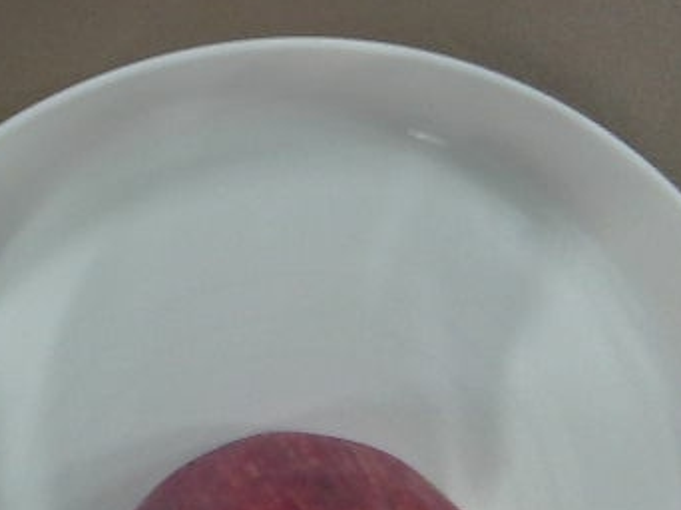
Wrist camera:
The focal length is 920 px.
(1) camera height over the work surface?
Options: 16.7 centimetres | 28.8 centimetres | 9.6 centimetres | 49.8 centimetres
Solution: 16.7 centimetres
